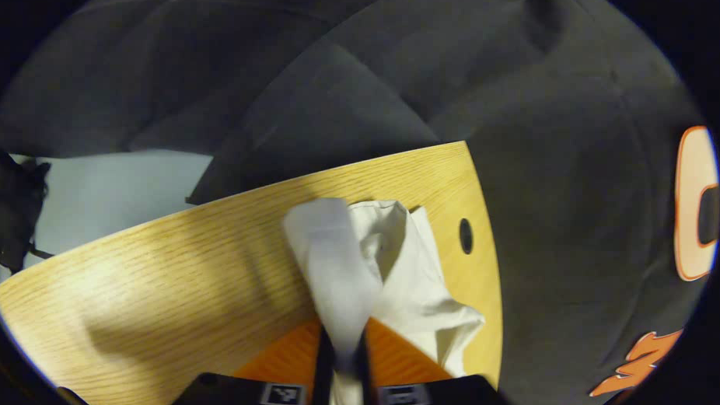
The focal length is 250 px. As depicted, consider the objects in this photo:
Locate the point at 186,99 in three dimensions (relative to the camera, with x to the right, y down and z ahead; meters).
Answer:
(-0.320, -0.226, 0.344)

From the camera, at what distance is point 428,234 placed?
0.779 feet

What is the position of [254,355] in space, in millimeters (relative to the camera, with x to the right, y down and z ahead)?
(-53, 89, 96)

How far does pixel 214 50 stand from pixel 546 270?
0.707 metres

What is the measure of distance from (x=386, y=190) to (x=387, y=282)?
9.1 centimetres

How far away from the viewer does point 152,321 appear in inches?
2.60

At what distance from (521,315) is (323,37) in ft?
2.323

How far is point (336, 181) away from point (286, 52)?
28.8 centimetres

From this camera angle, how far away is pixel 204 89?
1.104ft

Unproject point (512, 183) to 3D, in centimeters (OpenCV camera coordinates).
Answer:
(27.1, -4.1, 38.2)

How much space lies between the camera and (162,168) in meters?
0.579

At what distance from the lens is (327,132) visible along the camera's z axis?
1.403ft

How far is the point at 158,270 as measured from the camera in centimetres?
7.5

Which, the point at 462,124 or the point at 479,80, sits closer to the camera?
the point at 479,80

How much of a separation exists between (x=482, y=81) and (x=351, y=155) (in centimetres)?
28.4

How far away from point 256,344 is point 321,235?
0.077 meters

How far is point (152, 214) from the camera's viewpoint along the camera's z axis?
57.4cm

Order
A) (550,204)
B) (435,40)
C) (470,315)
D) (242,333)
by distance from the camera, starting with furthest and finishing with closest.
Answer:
(550,204) → (435,40) → (470,315) → (242,333)

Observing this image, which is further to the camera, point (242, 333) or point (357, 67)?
point (357, 67)

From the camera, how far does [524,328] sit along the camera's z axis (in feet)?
1.380

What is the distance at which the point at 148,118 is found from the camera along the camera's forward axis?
1.164 feet

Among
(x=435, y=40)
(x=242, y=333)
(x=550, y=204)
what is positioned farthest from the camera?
(x=550, y=204)

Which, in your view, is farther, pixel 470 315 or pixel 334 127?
pixel 334 127
